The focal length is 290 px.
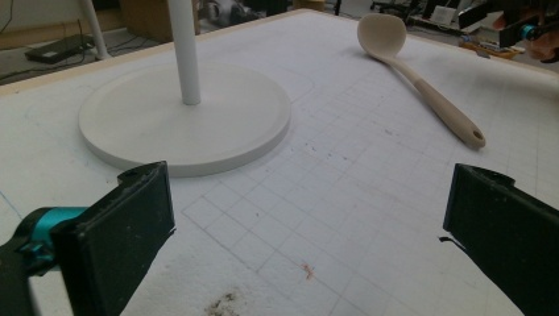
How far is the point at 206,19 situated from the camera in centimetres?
213.0

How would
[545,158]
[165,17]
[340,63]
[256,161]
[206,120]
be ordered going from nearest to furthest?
[256,161] < [206,120] < [545,158] < [340,63] < [165,17]

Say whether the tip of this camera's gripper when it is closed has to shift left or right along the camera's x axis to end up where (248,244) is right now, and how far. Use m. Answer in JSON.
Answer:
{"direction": "left", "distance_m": 0.030}

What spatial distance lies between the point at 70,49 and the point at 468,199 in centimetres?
217.9

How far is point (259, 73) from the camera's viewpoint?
37.4cm

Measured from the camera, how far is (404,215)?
0.220 meters

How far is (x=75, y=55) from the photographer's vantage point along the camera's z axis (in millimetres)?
1718

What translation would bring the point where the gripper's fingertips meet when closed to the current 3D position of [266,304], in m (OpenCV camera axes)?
(-0.017, 0.074, 0.045)

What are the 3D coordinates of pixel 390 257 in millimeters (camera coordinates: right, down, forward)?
(74, 66, 190)

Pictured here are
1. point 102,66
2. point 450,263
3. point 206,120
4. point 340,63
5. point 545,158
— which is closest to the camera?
point 450,263

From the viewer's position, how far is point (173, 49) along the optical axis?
45.2cm

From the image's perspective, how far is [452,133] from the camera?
0.328m

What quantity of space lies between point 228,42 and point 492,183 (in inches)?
19.42

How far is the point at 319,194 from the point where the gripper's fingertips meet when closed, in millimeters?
121

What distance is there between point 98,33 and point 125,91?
1682 millimetres

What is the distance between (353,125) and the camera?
321mm

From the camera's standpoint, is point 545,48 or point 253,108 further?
point 545,48

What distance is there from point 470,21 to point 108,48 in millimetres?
2021

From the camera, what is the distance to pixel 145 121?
26.7 centimetres

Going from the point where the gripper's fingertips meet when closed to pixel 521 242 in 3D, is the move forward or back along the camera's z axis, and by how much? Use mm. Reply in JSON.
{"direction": "back", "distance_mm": 45}

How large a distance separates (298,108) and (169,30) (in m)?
1.839

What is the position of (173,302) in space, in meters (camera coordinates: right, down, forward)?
(-0.058, 0.078, 0.155)

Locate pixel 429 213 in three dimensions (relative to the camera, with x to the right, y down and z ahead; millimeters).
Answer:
(118, 44, 225)

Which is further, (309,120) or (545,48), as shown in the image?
(545,48)

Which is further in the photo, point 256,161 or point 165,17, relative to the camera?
point 165,17

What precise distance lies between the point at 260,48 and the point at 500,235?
0.479m

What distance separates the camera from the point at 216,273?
17.0 cm
